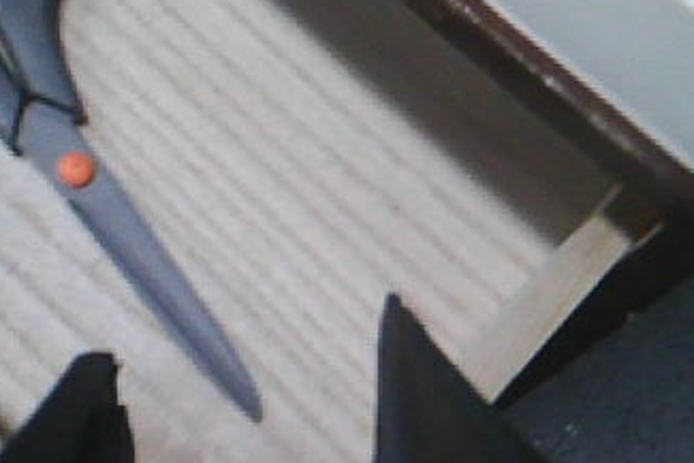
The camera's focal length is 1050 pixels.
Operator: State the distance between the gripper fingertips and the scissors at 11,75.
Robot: About 7.7 in.
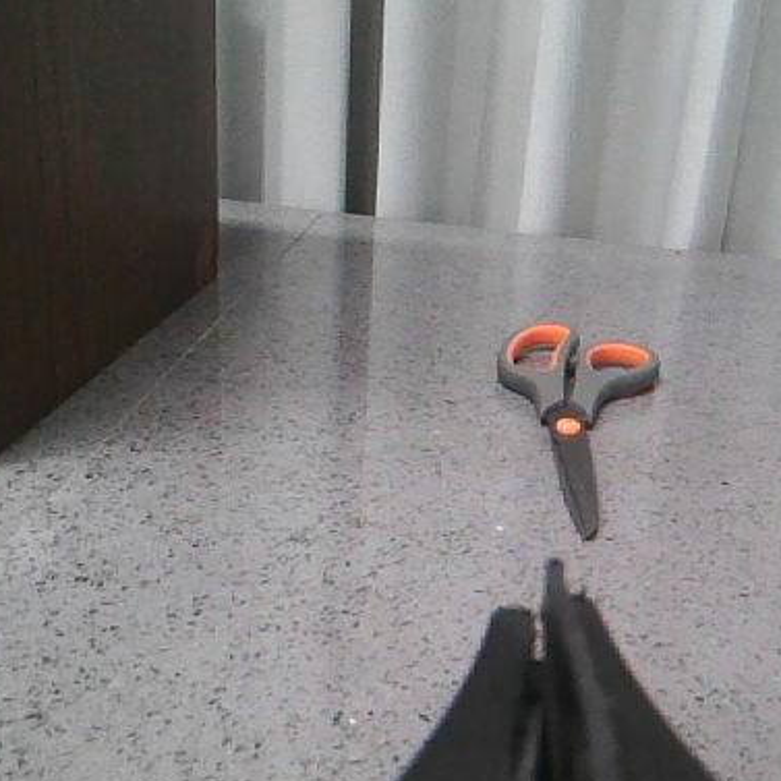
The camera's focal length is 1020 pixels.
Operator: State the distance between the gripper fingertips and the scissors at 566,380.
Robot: About 14.4 in.
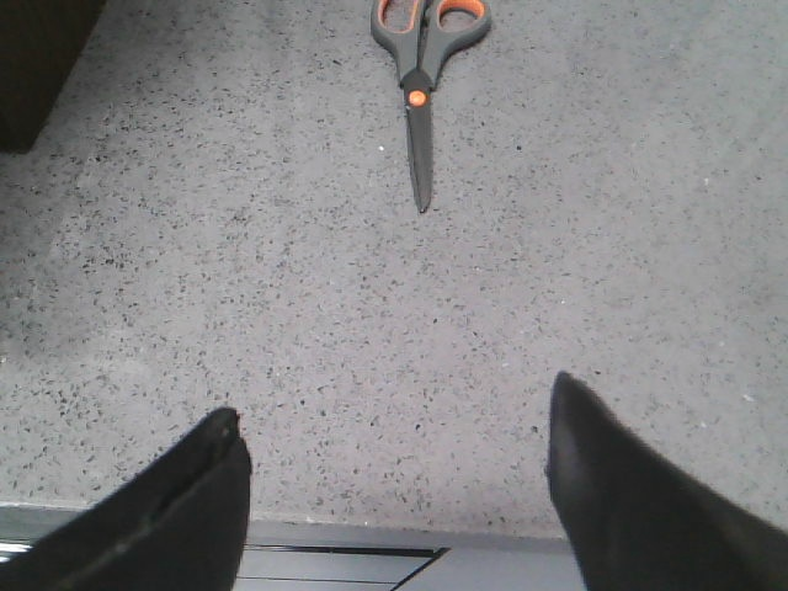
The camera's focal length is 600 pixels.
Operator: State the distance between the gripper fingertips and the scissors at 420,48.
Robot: About 13.1 in.
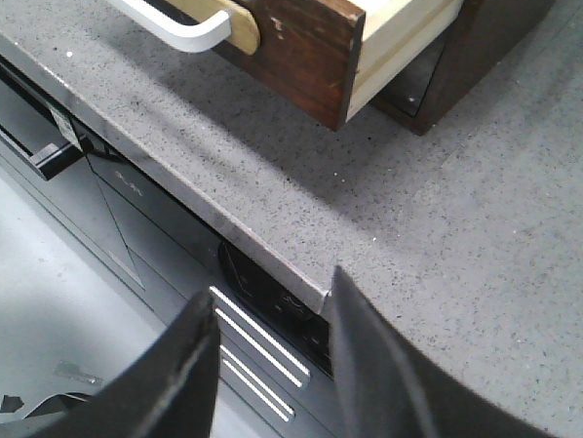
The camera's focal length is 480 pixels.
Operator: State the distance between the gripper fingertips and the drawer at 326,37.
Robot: About 6.6 in.
